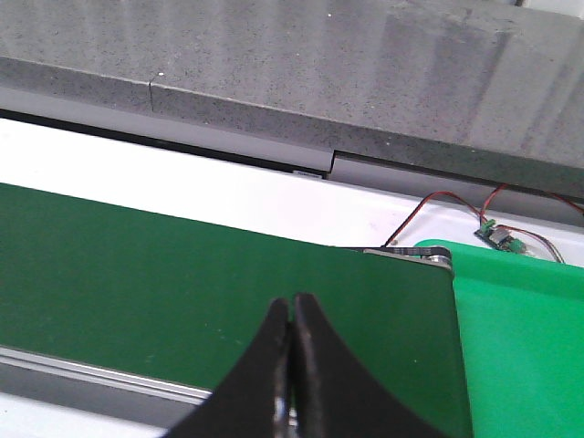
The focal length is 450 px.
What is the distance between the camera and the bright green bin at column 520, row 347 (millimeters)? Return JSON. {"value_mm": 416}
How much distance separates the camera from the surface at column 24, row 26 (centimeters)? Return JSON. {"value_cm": 60.7}
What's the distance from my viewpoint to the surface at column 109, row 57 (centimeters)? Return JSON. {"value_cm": 56.6}
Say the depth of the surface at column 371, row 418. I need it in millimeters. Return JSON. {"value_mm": 63}
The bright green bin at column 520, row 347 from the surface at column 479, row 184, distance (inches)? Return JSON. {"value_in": 8.2}
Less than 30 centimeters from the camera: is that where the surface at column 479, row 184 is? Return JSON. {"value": false}
